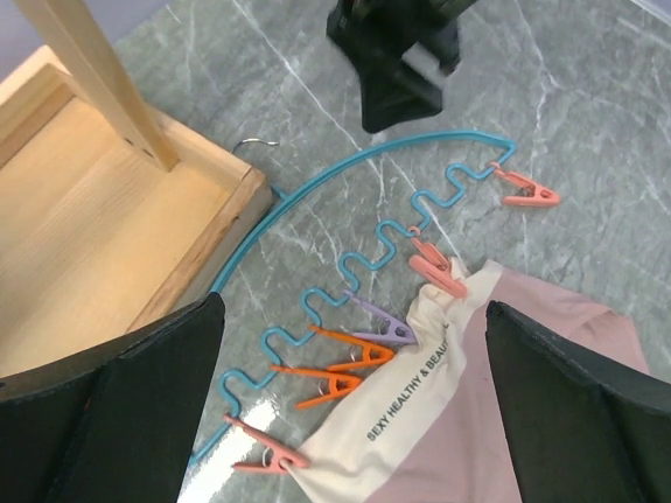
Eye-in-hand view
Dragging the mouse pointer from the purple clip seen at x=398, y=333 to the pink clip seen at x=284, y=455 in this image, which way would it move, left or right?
Left
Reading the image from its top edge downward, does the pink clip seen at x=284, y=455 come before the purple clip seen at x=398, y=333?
No
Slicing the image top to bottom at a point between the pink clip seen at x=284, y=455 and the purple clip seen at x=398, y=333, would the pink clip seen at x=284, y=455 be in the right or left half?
Left
